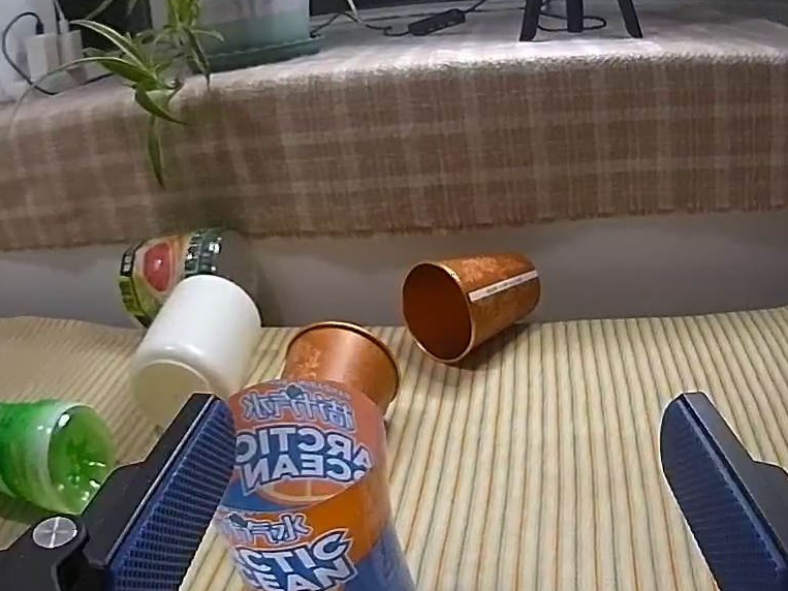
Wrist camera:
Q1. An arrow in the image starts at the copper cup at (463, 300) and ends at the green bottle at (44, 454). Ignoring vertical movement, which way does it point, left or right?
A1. Left

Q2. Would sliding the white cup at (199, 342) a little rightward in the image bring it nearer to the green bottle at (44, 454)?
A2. No

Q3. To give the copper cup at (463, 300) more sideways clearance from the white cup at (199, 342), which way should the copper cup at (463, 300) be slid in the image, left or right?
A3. Right

